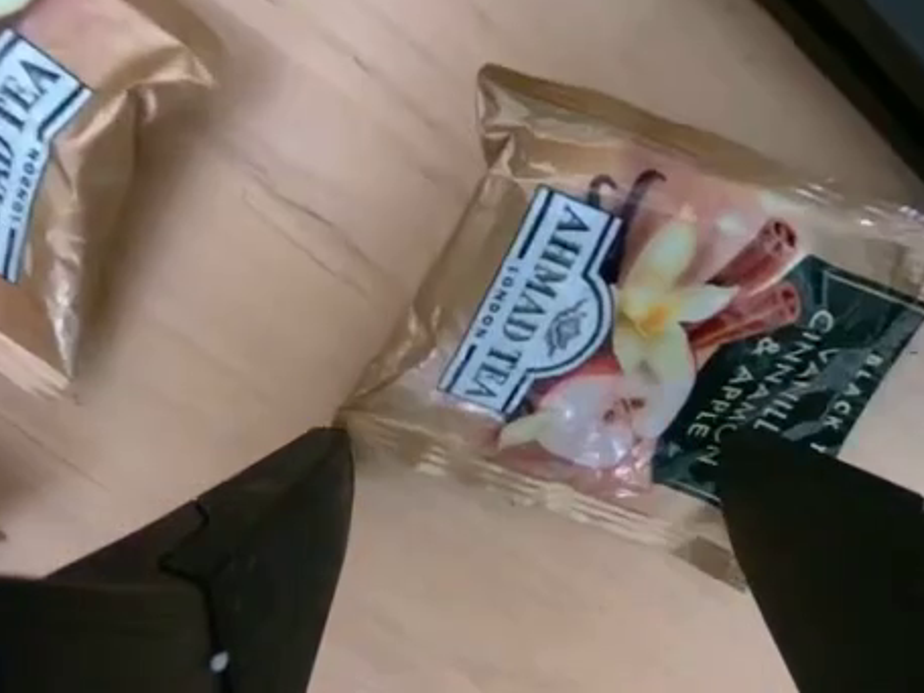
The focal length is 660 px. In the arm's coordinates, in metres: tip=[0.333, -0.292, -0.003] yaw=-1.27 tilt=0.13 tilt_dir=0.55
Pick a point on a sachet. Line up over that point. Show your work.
Sachet: at (652, 348)
Spot straight below the gripper: (535, 443)
Error right in the picture ≈ 0.015 m
Error up in the picture ≈ 0.021 m
Picture right, in the arm's axes = (cos(yaw), sin(yaw)) = (cos(-1.27), sin(-1.27)) = (0.296, -0.955)
Picture up, in the arm's axes = (-sin(yaw), cos(yaw)) = (0.955, 0.296)
Move = error right · picture right + error up · picture up = 0.015 · (0.296, -0.955) + 0.021 · (0.955, 0.296) = (0.024, -0.008) m
Goal = tip + move = (0.333, -0.292) + (0.024, -0.008) = (0.357, -0.300) m
Length of the move = √(0.024² + (-0.008)²) = 0.025 m
Lined up before the move (within 0.02 m)? 0.025 ≥ 0.02, so no
